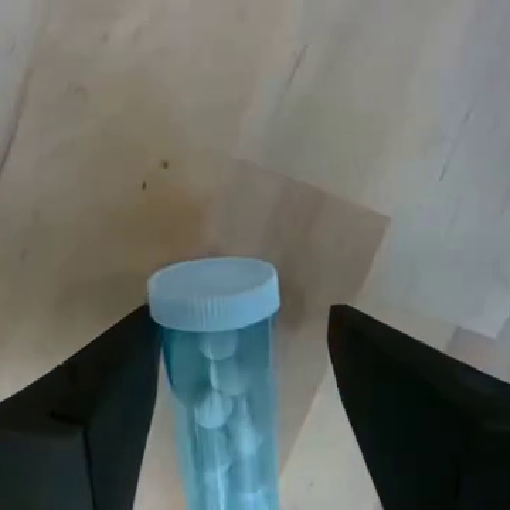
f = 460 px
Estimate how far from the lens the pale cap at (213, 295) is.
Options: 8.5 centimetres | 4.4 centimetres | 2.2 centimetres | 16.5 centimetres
8.5 centimetres
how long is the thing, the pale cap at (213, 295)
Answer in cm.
2.5 centimetres
